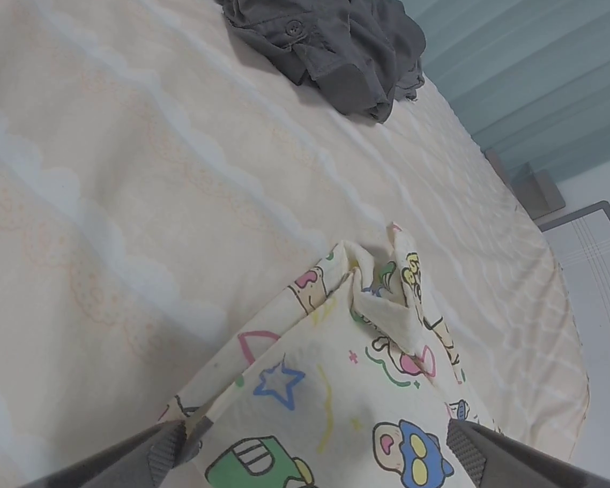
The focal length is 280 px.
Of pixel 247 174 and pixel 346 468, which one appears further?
pixel 247 174

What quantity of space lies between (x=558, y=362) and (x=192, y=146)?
0.731 meters

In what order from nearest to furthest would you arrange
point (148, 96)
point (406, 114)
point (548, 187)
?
point (148, 96), point (406, 114), point (548, 187)

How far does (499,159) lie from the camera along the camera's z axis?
52.30 inches

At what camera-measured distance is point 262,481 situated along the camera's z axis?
0.079 meters

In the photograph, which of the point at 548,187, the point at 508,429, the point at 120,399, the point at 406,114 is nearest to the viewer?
the point at 120,399

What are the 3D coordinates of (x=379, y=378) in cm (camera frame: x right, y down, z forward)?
(4.2, 7.5, 14.0)

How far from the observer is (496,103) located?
1129 mm

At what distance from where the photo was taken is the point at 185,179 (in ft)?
0.424

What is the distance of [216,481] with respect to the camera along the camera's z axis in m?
0.074

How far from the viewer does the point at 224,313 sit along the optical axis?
11.4 centimetres

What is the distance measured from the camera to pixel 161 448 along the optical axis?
0.064m

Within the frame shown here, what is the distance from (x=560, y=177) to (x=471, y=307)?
1599 millimetres

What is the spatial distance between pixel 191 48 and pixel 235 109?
0.064 meters

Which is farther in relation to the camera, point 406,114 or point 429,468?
point 406,114

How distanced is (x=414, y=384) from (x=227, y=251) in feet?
0.436

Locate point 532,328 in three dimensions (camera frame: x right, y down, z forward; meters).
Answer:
(0.494, 0.166, 0.471)

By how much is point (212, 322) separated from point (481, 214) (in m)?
0.598

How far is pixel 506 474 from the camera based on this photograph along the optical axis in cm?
4.5

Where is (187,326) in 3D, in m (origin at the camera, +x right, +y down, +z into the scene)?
(-0.047, 0.031, 0.102)

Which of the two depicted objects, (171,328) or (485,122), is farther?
(485,122)

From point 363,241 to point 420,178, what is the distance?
198mm

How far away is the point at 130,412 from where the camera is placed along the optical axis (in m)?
0.075
